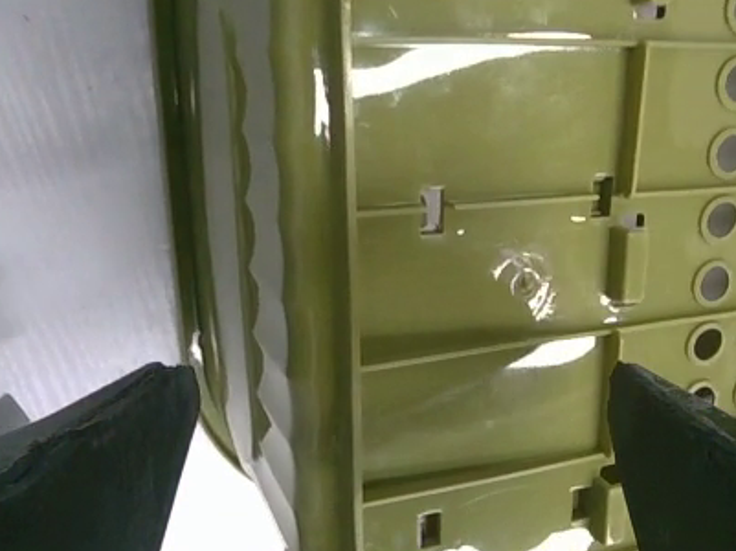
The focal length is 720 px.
In the actual world, the surface at x=544, y=223 is how far from the surface at x=459, y=149?
0.026 metres
How far apart, point to point, are the surface at x=538, y=179 and the surface at x=149, y=63?
A: 0.117 metres B: 0.165 metres
B
From the camera, how far is the surface at x=637, y=96?
A: 0.151 metres B: 0.445 metres C: 0.259 metres
A
Tell me the distance from the viewpoint to the surface at x=538, y=179.
A: 0.149 metres B: 0.092 metres C: 0.242 metres D: 0.057 metres
A
